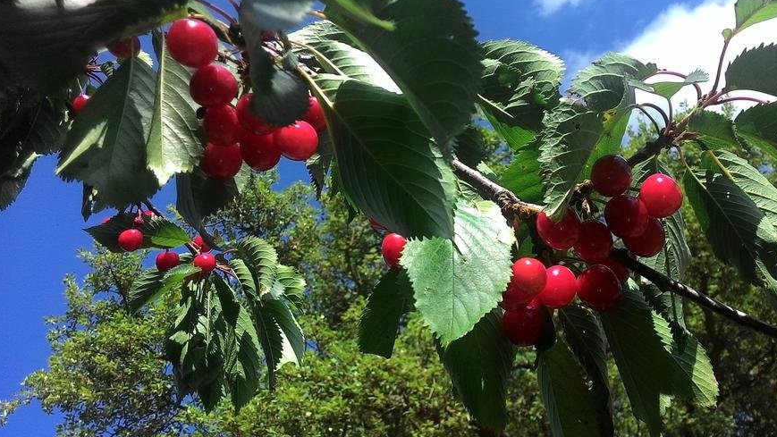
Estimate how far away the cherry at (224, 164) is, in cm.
36.4
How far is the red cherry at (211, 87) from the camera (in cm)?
32.7
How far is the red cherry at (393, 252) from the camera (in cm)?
40.8
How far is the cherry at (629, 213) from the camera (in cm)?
38.0
